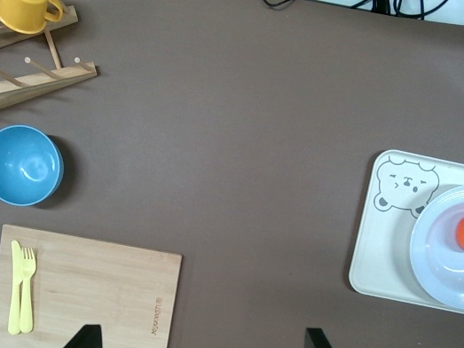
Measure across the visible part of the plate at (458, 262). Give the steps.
Actual size ≈ 21.9 cm
Edge pixels: (458, 186), (458, 307)
Size in the image = 307 - 186 = 121 px
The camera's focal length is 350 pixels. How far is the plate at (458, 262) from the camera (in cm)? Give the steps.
Depth = focal length · actual size / size in the image = 350 · 21.9 / 121 = 63.3 cm
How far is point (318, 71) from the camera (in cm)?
61.2
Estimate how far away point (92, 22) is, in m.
0.610
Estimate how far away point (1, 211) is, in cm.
62.9
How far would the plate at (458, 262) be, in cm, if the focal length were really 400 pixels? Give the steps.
Depth = focal length · actual size / size in the image = 400 · 21.9 / 121 = 72.4 cm
